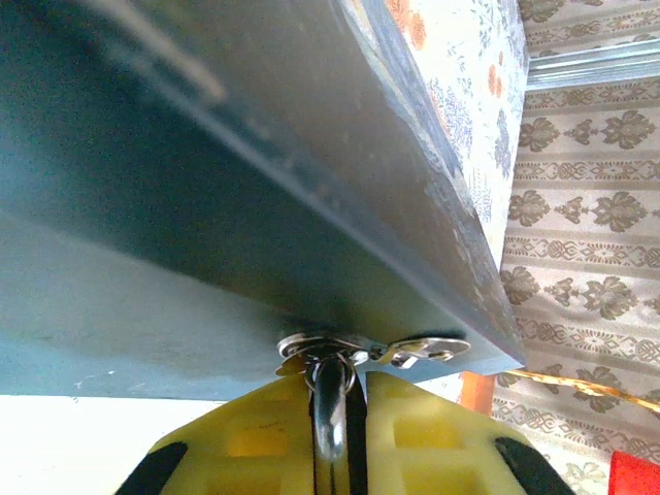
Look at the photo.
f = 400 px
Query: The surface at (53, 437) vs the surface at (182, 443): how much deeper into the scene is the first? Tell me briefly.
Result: Around 6.5 cm deeper.
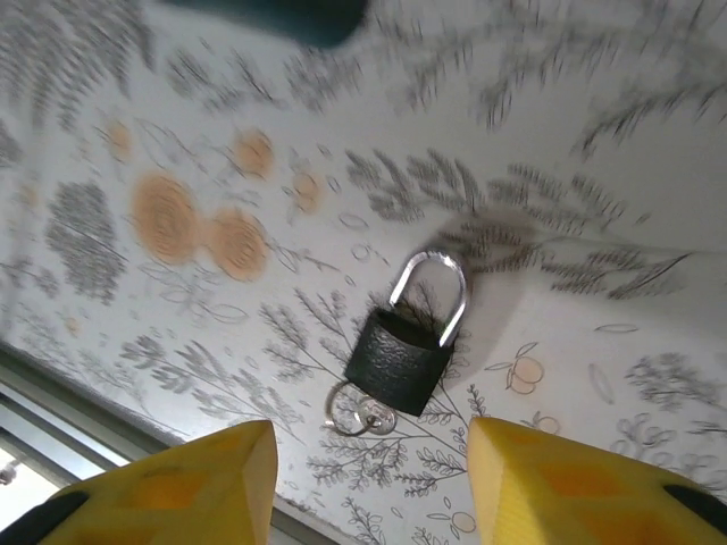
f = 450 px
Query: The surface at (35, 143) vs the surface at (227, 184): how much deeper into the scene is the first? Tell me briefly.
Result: Around 4.3 cm deeper.
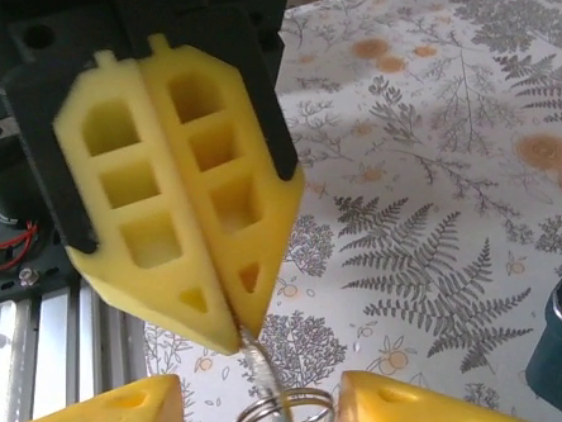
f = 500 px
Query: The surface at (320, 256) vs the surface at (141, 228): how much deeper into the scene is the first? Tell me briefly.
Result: Around 24.9 cm deeper.
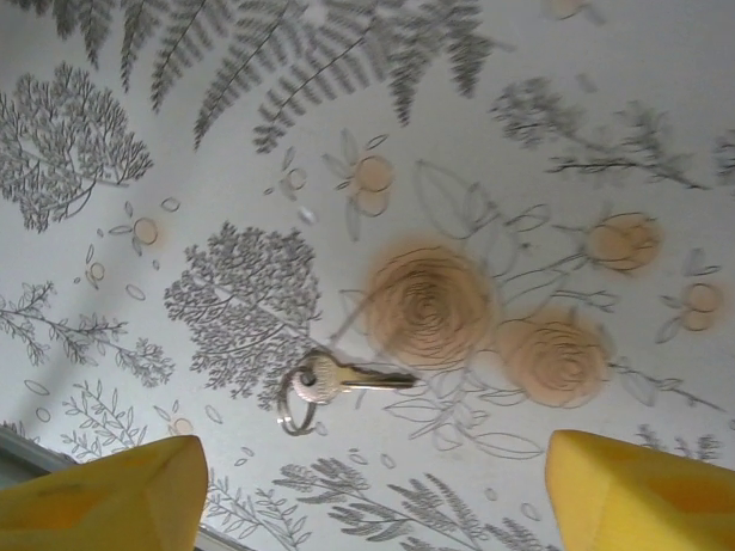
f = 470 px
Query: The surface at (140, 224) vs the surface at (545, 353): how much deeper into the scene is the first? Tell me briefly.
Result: Around 2.2 cm deeper.
